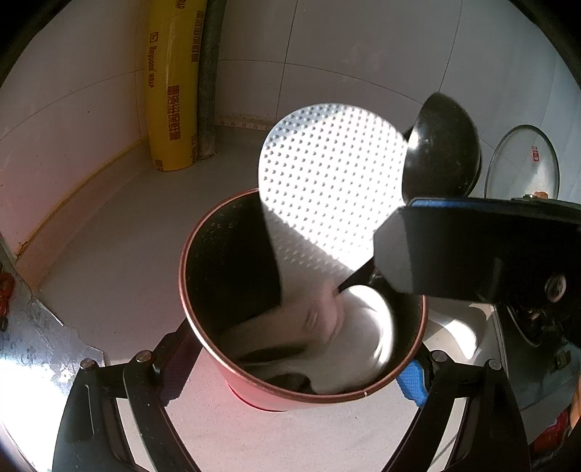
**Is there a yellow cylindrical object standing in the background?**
Yes, at the back left

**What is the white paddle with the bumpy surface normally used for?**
Scooping and serving rice

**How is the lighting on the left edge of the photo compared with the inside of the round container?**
The left edge is brightly lit, while much of the container's inside is dark and shadowed.

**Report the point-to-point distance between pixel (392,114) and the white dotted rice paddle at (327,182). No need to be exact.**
about 0.42 m

